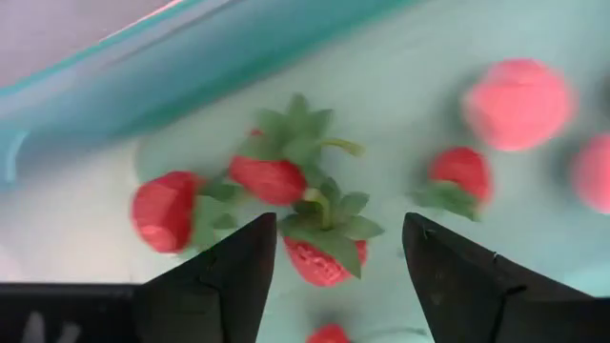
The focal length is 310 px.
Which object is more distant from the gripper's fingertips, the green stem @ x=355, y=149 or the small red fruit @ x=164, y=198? The small red fruit
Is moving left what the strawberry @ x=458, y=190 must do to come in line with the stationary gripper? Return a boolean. True
